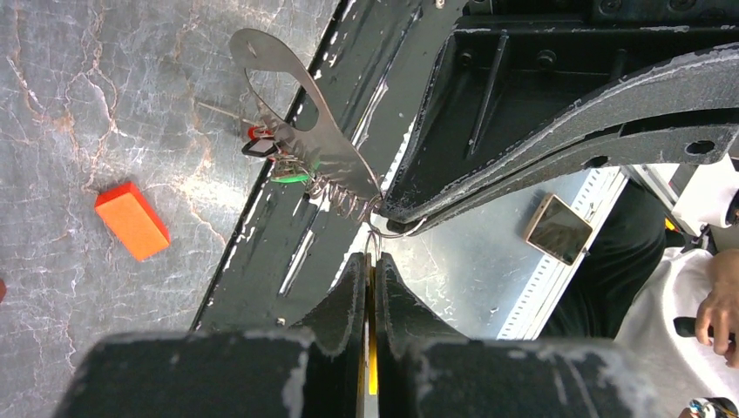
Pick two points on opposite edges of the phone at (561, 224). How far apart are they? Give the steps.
Real size ≈ 7.5 cm
Edges: (546, 252), (571, 209)
Apparent size = √((571 - 546)² + (252 - 209)²) = 50 px
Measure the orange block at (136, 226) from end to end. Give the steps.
Real size ≈ 5.3 cm
Edges: (109, 190), (155, 251)
Apparent size = √((155 - 109)² + (251 - 190)²) = 76 px
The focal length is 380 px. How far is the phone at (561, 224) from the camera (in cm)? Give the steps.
Depth = focal length × real size / apparent size = 380 × 7.5 / 50 = 57.0 cm
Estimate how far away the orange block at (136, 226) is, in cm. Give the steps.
Depth = focal length × real size / apparent size = 380 × 5.3 / 76 = 26.5 cm
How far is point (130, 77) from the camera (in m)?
0.257
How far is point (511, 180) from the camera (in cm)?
13.4
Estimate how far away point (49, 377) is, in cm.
29.8
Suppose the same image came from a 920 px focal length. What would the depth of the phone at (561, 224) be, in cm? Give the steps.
Depth = focal length × real size / apparent size = 920 × 7.5 / 50 = 138.0 cm
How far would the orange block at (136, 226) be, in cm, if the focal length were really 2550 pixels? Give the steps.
Depth = focal length × real size / apparent size = 2550 × 5.3 / 76 = 177.8 cm
